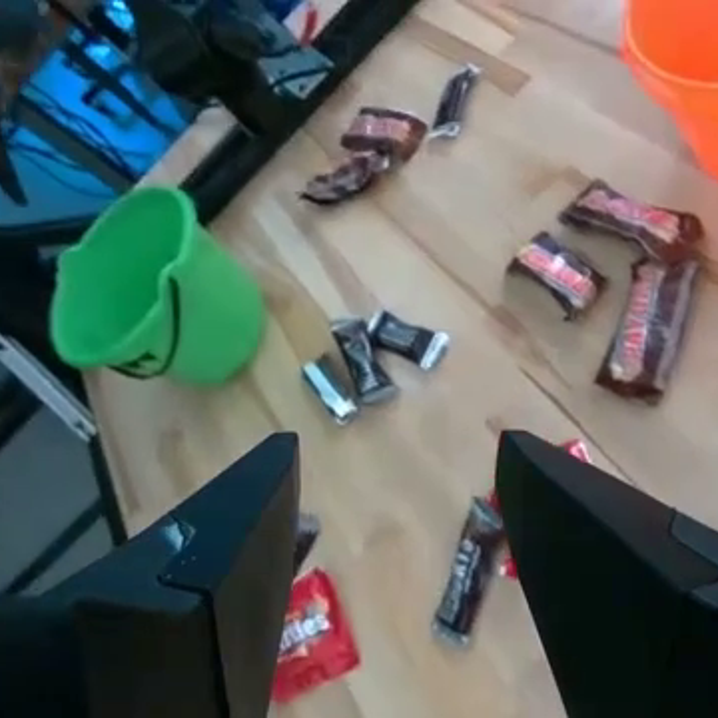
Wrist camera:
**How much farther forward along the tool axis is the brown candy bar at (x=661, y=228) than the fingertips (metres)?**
approximately 0.310 m

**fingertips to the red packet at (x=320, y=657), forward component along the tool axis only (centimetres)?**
approximately 24.2 cm

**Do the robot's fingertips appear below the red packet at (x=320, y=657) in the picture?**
no

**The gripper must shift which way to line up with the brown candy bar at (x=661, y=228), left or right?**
right

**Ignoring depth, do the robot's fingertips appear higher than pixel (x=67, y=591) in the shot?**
yes

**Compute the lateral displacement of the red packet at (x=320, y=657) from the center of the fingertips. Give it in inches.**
left by 1.4 in

